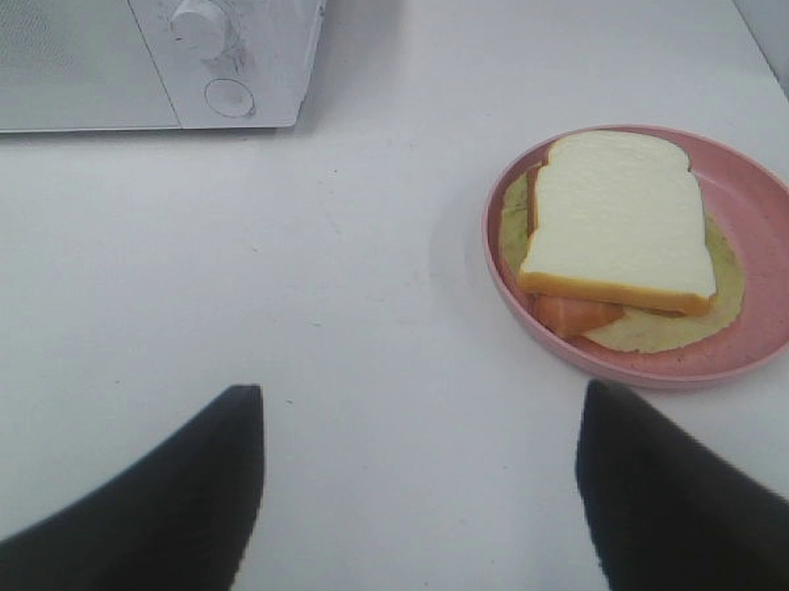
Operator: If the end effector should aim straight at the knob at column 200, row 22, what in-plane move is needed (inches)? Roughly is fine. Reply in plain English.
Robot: 5 inches left and 3 inches up, roughly.
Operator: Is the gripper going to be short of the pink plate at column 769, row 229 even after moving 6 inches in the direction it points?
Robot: yes
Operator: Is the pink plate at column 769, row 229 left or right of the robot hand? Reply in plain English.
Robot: Hmm, right.
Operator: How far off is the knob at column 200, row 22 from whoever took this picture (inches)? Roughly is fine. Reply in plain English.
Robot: 17 inches, roughly.
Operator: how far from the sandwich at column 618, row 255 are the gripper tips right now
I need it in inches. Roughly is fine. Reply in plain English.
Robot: Something like 11 inches.
